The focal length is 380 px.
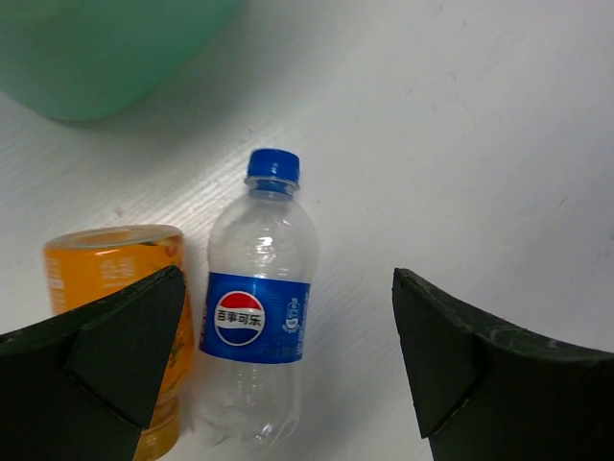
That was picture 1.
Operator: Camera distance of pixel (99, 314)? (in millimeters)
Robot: 94mm.
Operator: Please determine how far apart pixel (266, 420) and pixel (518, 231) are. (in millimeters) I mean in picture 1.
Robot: 226mm.
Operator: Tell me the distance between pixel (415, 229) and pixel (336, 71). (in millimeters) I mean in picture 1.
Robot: 125mm.
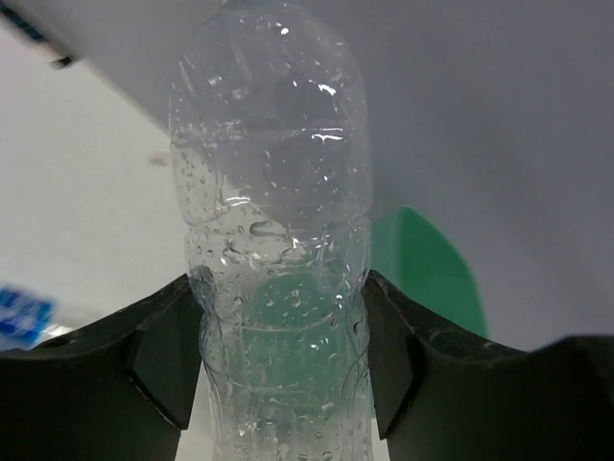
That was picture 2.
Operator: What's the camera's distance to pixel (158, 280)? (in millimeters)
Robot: 466mm.
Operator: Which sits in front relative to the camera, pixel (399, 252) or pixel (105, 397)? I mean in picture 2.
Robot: Pixel (105, 397).
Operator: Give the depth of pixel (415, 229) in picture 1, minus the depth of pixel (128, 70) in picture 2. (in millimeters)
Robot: -213mm.
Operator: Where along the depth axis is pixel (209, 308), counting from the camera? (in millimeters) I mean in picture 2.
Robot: 125mm.
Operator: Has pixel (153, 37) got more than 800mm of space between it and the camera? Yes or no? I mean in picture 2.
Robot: No.
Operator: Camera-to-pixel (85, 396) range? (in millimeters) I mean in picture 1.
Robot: 84mm.
